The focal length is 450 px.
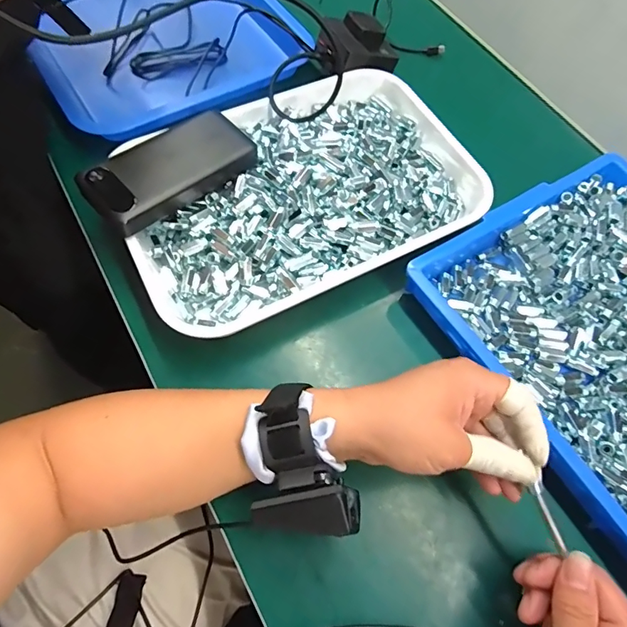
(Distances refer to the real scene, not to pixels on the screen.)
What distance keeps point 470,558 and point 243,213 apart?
1.150 ft

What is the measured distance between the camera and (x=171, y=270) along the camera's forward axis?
0.415 meters

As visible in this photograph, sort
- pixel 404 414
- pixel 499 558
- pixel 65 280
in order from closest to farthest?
pixel 404 414 → pixel 499 558 → pixel 65 280

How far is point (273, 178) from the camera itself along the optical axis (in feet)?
1.452

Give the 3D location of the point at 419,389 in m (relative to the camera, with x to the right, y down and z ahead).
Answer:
(0.069, 0.049, 0.291)

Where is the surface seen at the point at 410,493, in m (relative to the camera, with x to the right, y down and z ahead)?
(0.080, 0.147, 0.371)

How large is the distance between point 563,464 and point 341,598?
0.652 ft

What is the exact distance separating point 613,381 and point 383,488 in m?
0.223

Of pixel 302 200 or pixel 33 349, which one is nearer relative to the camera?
pixel 302 200

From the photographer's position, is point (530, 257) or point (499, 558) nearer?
point (499, 558)

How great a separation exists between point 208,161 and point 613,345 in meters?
0.414

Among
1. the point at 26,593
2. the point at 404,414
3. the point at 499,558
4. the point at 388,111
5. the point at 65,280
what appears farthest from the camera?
the point at 65,280

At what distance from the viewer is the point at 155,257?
0.418 meters

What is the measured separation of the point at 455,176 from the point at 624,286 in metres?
0.199

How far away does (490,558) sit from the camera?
0.349m

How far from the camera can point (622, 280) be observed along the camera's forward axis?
0.434 m

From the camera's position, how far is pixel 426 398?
28.7 cm

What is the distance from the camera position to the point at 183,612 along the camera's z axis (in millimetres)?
443

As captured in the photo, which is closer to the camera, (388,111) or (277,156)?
(277,156)

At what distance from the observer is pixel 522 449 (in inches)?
11.88

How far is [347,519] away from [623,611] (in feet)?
0.558

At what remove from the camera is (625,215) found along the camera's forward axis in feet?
1.502

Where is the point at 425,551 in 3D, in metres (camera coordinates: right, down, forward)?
(0.086, 0.181, 0.347)
